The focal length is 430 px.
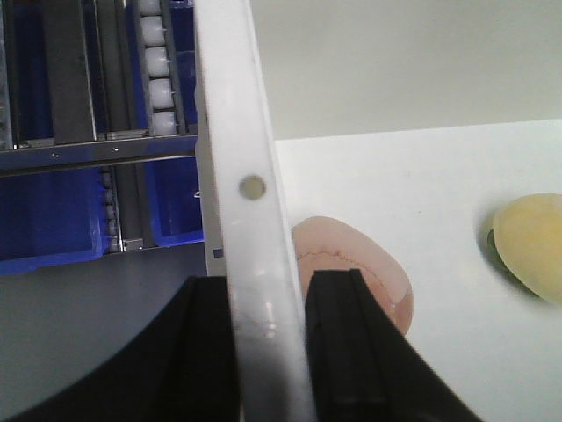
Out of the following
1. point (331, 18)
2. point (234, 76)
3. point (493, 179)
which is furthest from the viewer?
point (493, 179)

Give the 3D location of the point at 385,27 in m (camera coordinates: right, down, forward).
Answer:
(0.066, -0.091, 0.245)

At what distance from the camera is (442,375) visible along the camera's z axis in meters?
0.320

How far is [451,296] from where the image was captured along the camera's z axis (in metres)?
0.338

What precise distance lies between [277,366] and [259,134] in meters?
0.049

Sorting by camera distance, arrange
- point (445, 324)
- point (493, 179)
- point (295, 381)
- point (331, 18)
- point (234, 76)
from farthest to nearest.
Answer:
point (493, 179) > point (445, 324) > point (331, 18) > point (234, 76) > point (295, 381)

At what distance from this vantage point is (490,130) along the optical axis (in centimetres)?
40.7

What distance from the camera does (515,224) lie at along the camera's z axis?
0.346m

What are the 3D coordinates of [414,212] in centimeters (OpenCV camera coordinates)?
(11.9, 1.7, 35.1)

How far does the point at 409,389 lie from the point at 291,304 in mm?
28

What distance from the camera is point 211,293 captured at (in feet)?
0.315

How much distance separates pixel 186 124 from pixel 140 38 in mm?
115

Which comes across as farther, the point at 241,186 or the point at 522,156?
the point at 522,156

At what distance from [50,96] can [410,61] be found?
31.5 centimetres

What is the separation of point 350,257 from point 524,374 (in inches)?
6.48

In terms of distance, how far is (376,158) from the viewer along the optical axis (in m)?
0.371

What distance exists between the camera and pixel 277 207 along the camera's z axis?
9.4cm

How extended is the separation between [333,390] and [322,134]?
0.313 meters

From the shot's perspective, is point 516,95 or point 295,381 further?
point 516,95

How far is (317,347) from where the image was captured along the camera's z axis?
0.081 metres

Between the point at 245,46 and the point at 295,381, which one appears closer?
the point at 295,381

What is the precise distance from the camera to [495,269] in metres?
0.356

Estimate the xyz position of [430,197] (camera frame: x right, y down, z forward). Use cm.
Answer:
(13.4, 0.5, 35.8)
